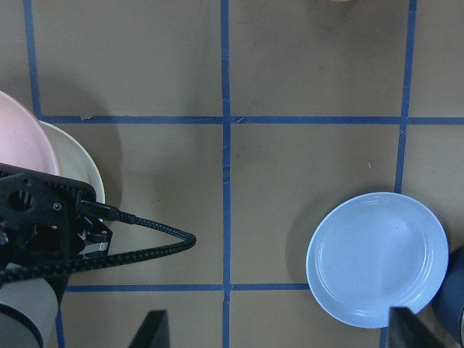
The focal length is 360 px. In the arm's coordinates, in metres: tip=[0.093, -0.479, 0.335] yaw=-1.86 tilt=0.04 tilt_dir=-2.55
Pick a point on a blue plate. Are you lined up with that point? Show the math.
Blue plate: pixel (378, 252)
Going straight down, the gripper lands at: (251, 194)
Offset right in the picture ≈ 0.180 m
Offset up in the picture ≈ -0.088 m
Picture right, in the arm's axes = (cos(yaw), sin(yaw)) = (cos(-1.86), sin(-1.86)) = (-0.285, -0.958)
Picture up, in the arm's axes = (-sin(yaw), cos(yaw)) = (0.958, -0.285)
Move = offset right × picture right + offset up × picture up = 0.180 × (-0.285, -0.958) + (-0.088) × (0.958, -0.285) = (-0.136, -0.147) m
New position = tip + move = (0.093, -0.479) + (-0.136, -0.147) = (-0.043, -0.626) m
Length of the move = √((-0.136)² + (-0.147)²) = 0.200 m
Lined up (within 0.02 m)? 0.200 ≥ 0.02, so no
